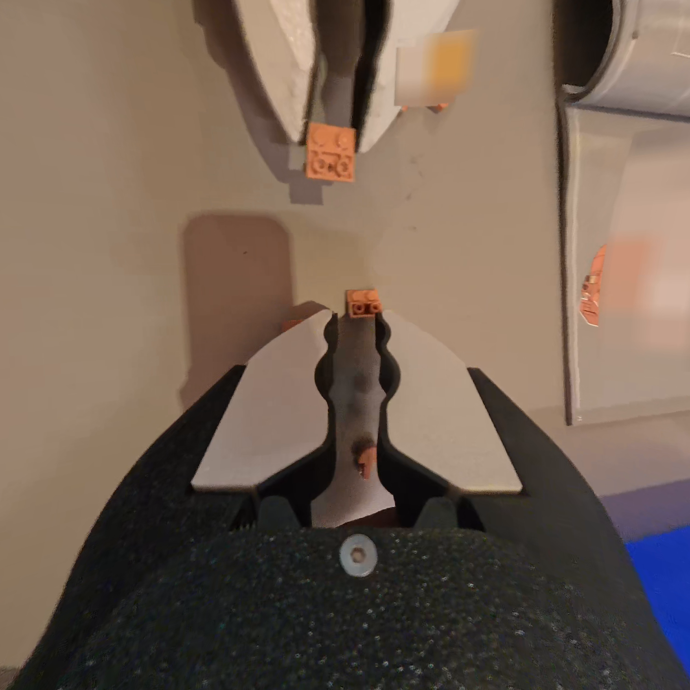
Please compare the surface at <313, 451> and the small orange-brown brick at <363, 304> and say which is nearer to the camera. The surface at <313, 451>.
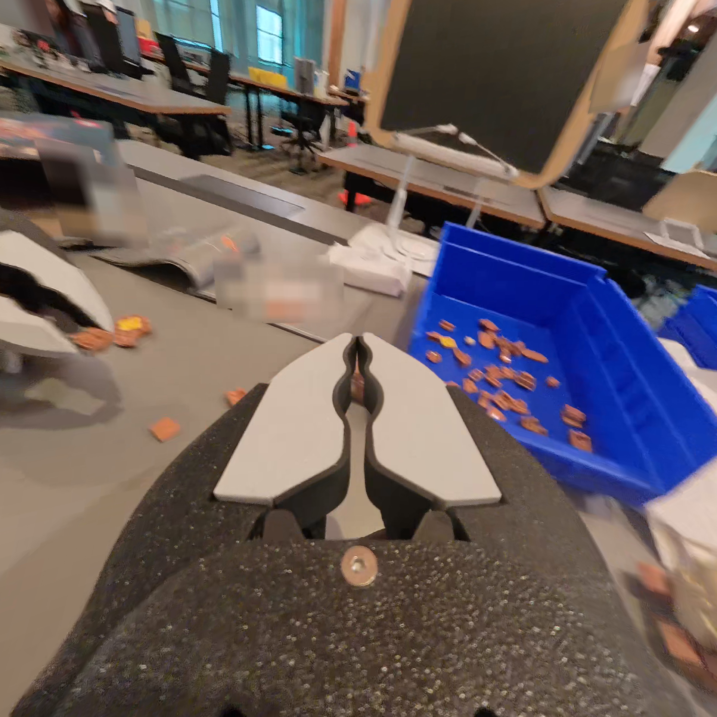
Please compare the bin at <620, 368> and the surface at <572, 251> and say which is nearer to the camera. The bin at <620, 368>.
